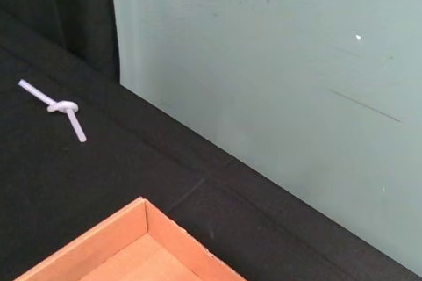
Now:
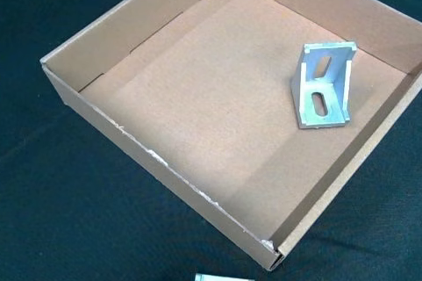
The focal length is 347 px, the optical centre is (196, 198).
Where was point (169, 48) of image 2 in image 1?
out of view
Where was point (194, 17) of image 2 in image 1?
out of view
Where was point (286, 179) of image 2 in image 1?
out of view
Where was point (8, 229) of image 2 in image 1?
out of view
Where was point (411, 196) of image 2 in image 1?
out of view
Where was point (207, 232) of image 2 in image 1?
out of view
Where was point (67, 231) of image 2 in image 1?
out of view
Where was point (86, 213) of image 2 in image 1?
out of view
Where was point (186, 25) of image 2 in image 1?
out of view
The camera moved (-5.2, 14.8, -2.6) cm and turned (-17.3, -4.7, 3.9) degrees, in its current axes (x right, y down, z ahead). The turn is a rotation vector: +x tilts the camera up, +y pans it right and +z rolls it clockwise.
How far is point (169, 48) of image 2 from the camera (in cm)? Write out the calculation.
In image 1: out of view, so can't triangulate
Depth by eye ~ 28.4 cm
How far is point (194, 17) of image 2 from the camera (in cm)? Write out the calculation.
In image 1: out of view, so can't triangulate
Depth by eye ~ 29.9 cm
